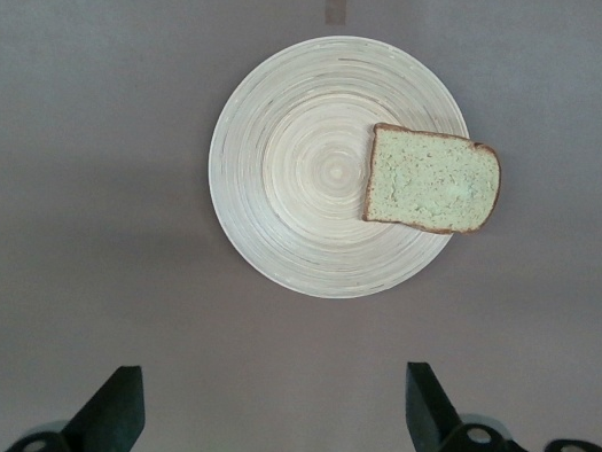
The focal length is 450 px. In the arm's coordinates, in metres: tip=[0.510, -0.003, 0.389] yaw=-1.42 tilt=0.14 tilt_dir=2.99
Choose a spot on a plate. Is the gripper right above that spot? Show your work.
Plate: at (302, 165)
Spot straight below the gripper: (309, 184)
Error right in the image ≈ -0.009 m
Error up in the image ≈ 0.023 m
Image right, in the arm's axes = (cos(yaw), sin(yaw)) = (cos(-1.42), sin(-1.42)) = (0.150, -0.989)
Image up, in the arm's axes = (-sin(yaw), cos(yaw)) = (0.989, 0.150)
Move = error right * image right + error up * image up = -0.009 * (0.150, -0.989) + 0.023 * (0.989, 0.150) = (0.021, 0.012) m
Target = tip + move = (0.510, -0.003) + (0.021, 0.012) = (0.531, 0.009) m
Distance to move = sqrt(0.021^2 + 0.012^2) = 0.024 m
Lined up (within 0.02 m)? 0.024 >= 0.02, so no
